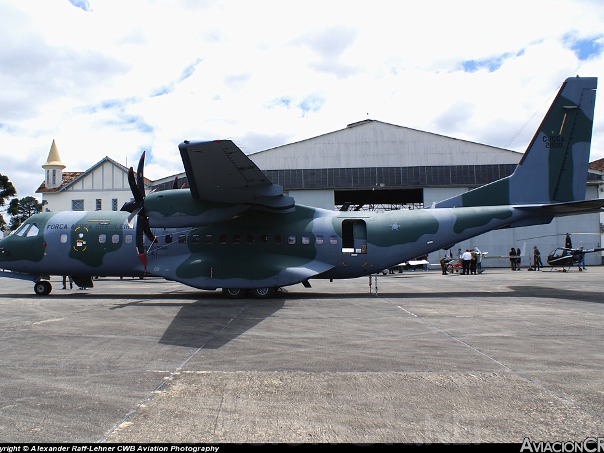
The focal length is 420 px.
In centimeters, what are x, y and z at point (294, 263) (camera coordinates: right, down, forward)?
(-25, 131, 1512)

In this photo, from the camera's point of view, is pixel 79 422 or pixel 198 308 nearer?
pixel 79 422

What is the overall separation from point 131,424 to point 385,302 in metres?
10.4

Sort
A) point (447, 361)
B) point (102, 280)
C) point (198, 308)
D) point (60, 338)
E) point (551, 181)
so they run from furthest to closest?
point (102, 280) > point (551, 181) > point (198, 308) > point (60, 338) > point (447, 361)

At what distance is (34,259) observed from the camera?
16168 millimetres

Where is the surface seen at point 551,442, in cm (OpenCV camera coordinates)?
(220, 190, 367)

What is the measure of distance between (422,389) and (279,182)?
34.1 metres

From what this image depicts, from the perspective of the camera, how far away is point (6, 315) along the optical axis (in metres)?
11.0

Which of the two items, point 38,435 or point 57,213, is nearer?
point 38,435

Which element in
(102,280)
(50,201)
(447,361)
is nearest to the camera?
(447,361)

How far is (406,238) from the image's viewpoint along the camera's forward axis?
15532mm

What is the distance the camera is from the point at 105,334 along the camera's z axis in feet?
28.0

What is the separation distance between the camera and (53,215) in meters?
16.9

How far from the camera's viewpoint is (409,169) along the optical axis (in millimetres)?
38096

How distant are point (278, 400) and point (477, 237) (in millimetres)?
37330

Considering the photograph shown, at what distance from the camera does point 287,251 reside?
15.3 meters

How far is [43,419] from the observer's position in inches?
168

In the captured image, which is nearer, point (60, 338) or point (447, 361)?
point (447, 361)

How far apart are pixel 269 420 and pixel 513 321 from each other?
766cm

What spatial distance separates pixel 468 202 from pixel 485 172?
23.8 metres

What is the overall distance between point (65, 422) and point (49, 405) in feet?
2.09

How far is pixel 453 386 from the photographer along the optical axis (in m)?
5.26

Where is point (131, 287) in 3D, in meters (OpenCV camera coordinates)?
(-8.25, 2.97, 20.56)
